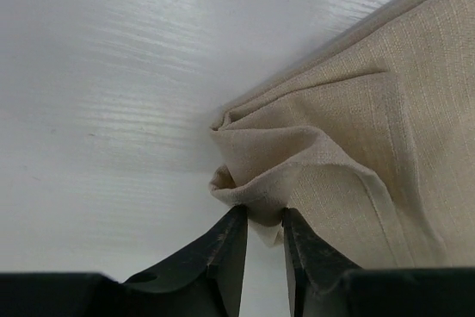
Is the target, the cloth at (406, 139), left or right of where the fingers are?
right

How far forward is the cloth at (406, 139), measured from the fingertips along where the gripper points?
3.5 cm

